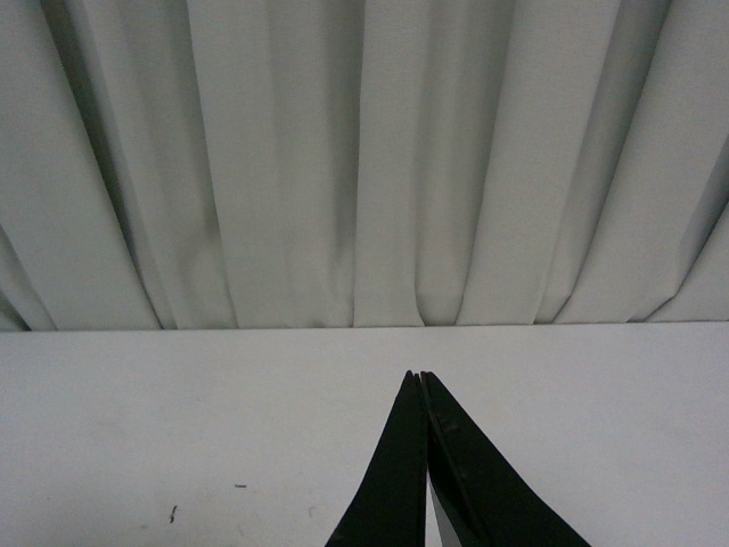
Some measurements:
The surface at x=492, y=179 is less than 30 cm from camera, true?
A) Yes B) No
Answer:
B) No
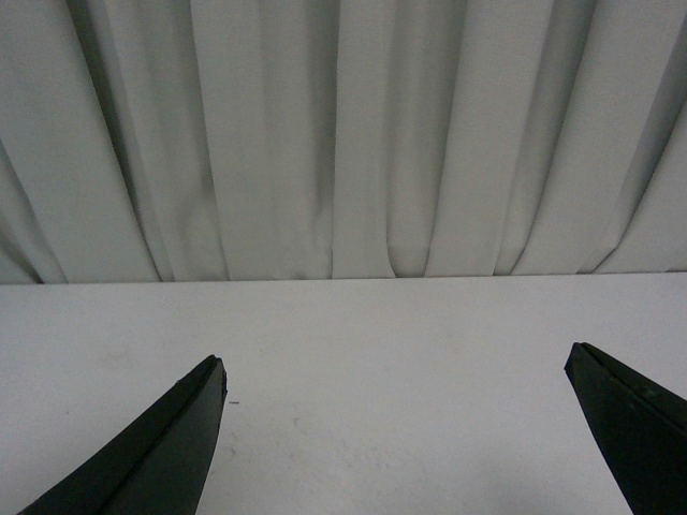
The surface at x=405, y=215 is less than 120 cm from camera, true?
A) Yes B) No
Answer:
A) Yes
